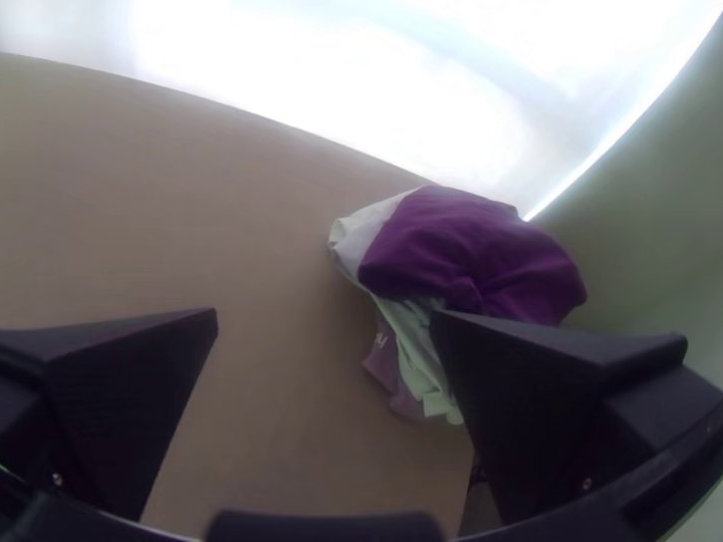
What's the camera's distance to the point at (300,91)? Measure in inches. The point at (300,91) sits about 27.7 in away.
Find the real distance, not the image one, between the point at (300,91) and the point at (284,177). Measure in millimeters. About 349 mm apart.
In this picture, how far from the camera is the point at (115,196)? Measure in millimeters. Maybe 368 mm.
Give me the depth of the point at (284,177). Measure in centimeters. 48.3 cm, roughly.
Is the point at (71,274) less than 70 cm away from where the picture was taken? yes
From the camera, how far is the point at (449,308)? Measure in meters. Estimated at 0.337 m.
